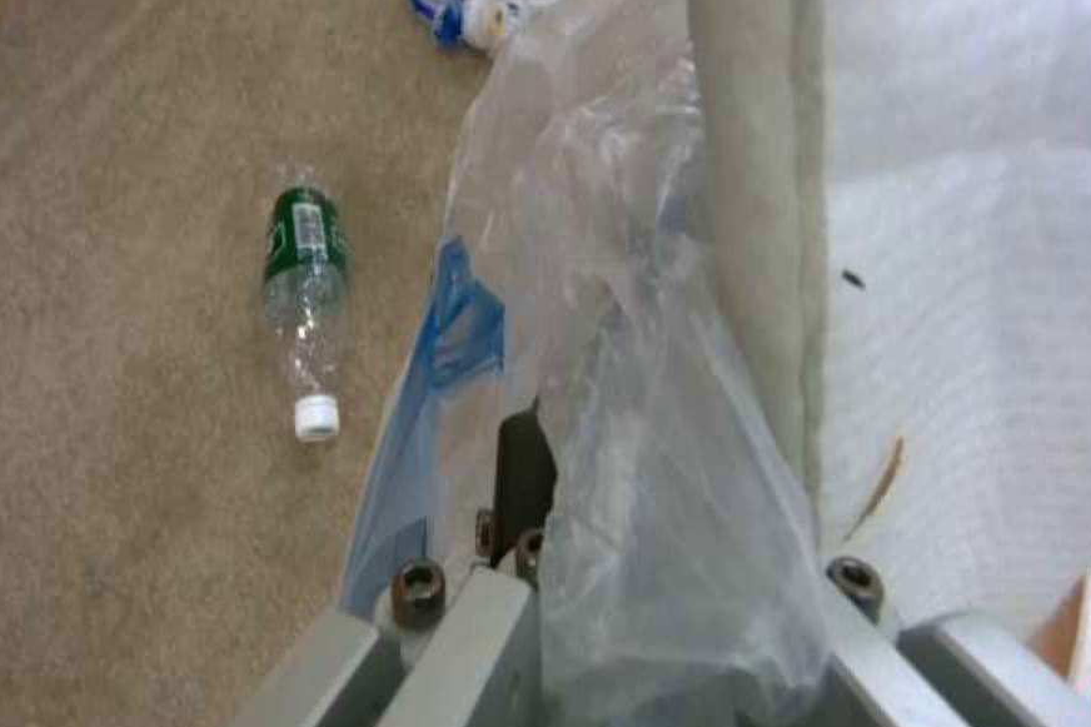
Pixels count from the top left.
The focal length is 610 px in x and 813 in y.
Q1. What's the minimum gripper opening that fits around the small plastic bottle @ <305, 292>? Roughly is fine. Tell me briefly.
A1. About 5cm, judging by the image.

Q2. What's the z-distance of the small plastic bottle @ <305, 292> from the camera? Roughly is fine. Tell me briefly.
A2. Approximately 43cm.

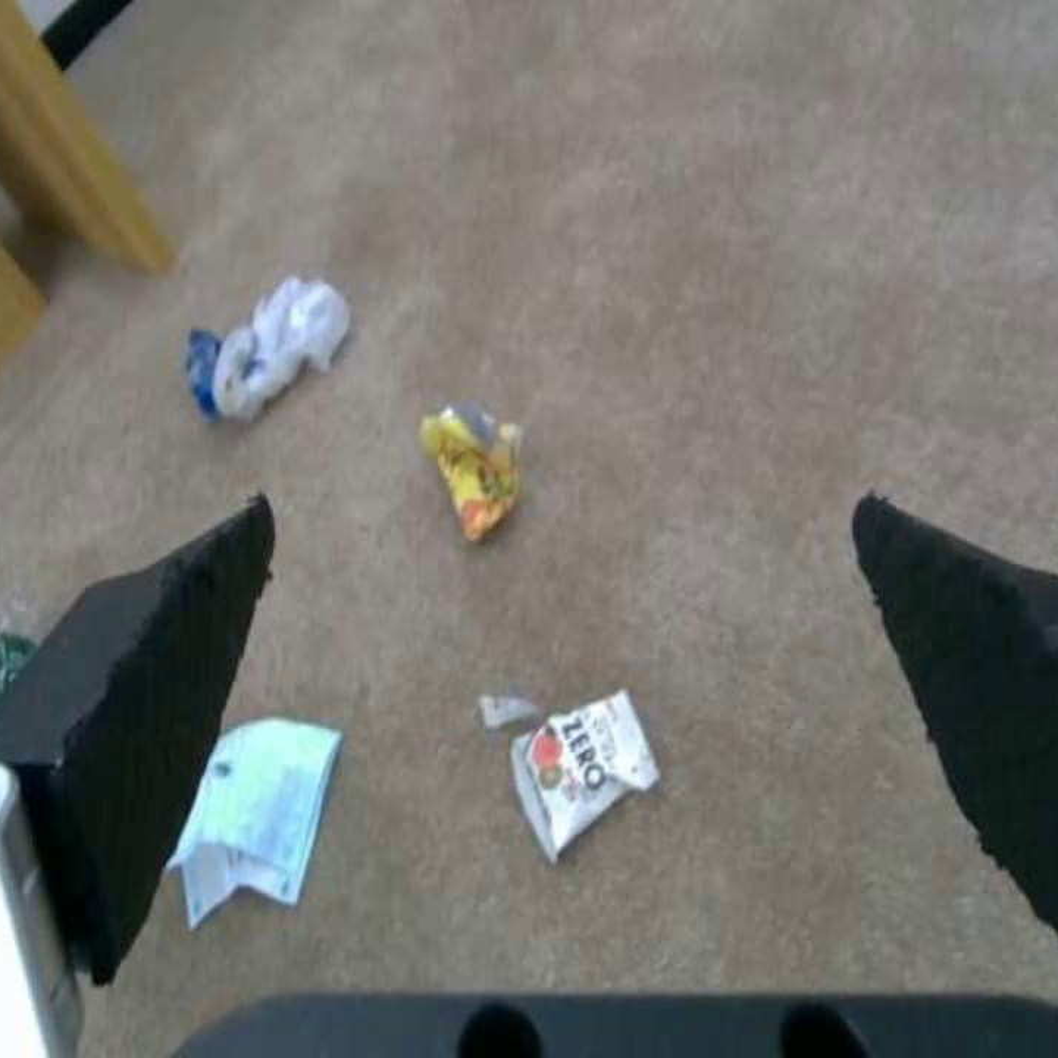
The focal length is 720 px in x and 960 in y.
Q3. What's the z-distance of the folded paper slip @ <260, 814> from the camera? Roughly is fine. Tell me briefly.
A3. Approximately 45cm.

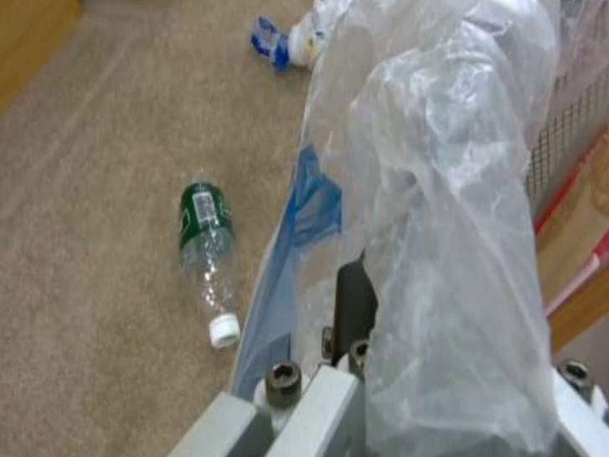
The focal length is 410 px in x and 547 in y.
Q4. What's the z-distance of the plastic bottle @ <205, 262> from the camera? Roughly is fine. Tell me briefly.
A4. Approximately 43cm.

